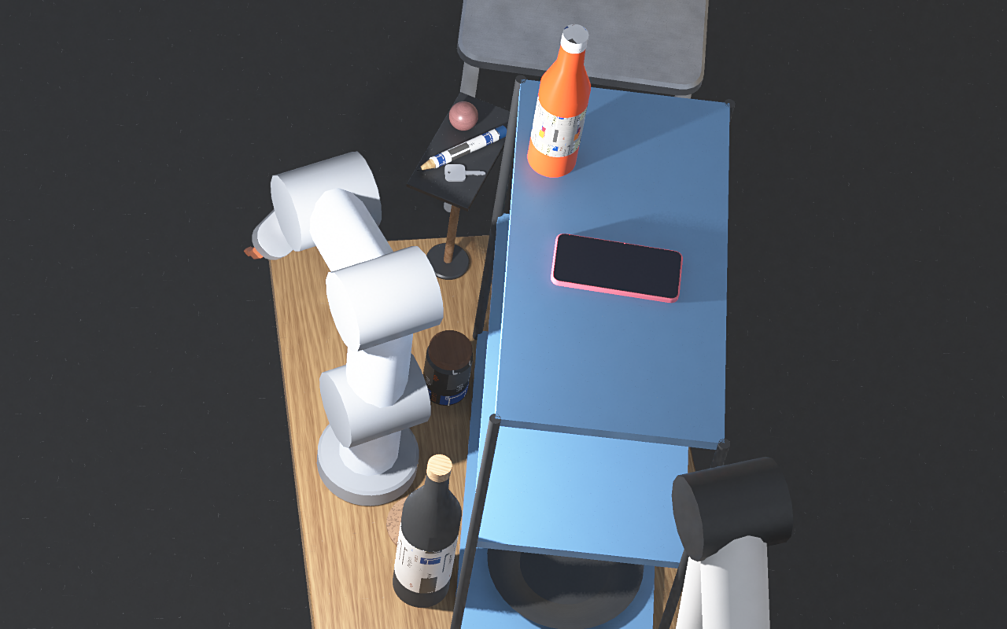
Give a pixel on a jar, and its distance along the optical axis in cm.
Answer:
[448, 367], 360.1 cm

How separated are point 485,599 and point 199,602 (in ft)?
3.65

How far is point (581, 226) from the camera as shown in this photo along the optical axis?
3.17 m

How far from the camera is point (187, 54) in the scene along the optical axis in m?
5.17

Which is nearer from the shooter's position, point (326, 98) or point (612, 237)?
point (612, 237)

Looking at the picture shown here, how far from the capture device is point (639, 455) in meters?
3.32

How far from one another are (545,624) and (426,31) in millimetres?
2060

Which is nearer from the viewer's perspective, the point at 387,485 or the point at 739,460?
the point at 387,485

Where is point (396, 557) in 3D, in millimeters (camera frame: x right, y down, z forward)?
(-141, 318, 3456)

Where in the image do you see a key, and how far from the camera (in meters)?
[459,173], 3.577 meters

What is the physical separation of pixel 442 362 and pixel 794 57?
194.8 centimetres

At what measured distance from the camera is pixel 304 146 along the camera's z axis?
5.07 meters

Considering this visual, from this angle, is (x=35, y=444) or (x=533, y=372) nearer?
(x=533, y=372)

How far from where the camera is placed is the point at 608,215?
3182 millimetres

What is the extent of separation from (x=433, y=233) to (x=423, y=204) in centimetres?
7.2

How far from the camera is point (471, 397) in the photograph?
3695mm

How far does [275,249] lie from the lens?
11.686ft

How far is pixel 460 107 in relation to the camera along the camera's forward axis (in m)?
3.60

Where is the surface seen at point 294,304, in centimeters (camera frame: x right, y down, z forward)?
(-29.7, -1.4, 375.3)
